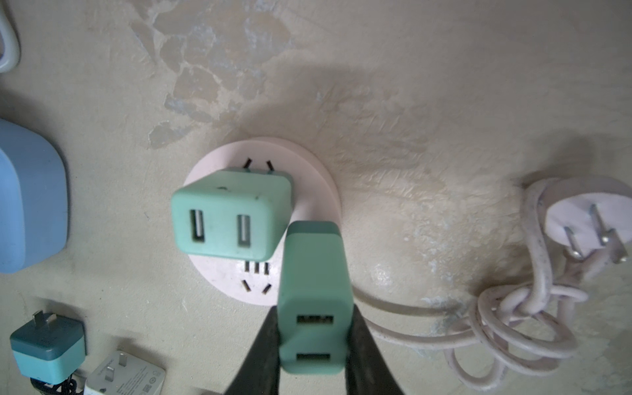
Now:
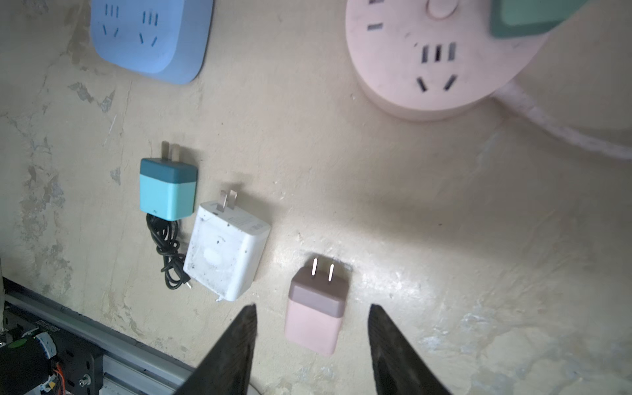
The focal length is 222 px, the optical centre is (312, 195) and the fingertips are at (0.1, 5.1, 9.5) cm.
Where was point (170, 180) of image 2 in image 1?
[49, 358]
